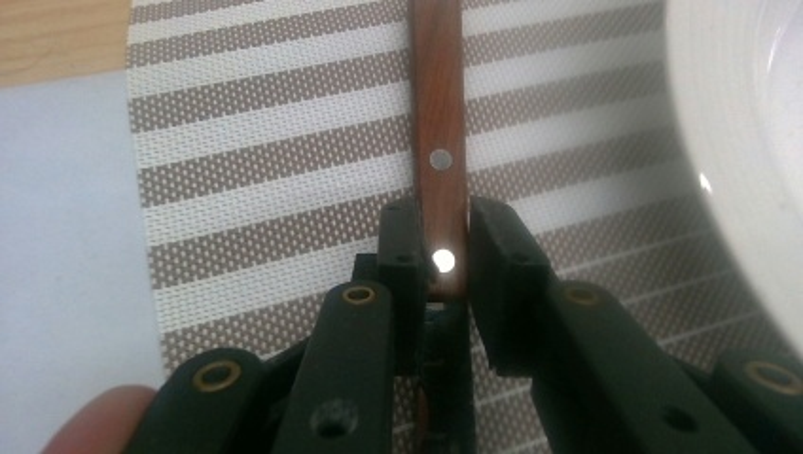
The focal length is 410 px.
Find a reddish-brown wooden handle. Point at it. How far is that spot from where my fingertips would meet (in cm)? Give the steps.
Where the fingertips would meet: pixel (438, 250), depth ≈ 11.2 cm
Reddish-brown wooden handle: pixel (438, 118), depth ≈ 10.1 cm
Forward = object depth - fingertip depth = 10.1 - 11.2 = -1.1 cm
Right of the fingertips ≈ -0.1 cm
Down from the fingertips ≈ -3.3 cm
Distance = sqrt(forward^2 + right^2 + down^2) = sqrt((-1.1)^2 + (-0.1)^2 + (-3.3)^2) = 3.5 cm
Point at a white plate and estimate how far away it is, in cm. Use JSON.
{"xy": [733, 38], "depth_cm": 10.4}
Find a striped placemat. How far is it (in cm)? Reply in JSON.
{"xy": [269, 87], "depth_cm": 12.3}
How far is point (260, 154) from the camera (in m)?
0.117
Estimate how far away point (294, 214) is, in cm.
11.3
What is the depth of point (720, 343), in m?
0.110
